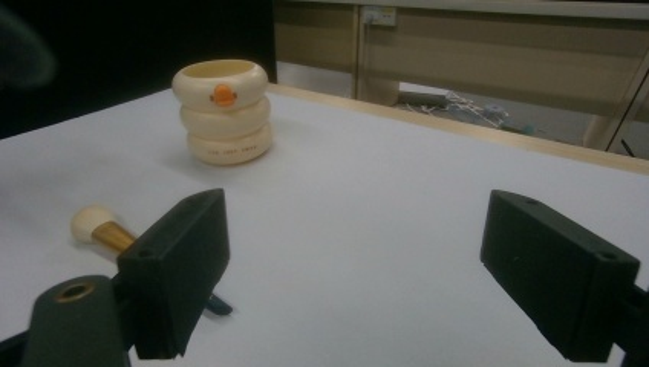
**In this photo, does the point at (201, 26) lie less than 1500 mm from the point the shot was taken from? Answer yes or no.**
yes

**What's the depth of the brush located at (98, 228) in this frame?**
268 mm

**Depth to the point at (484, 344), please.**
202 mm

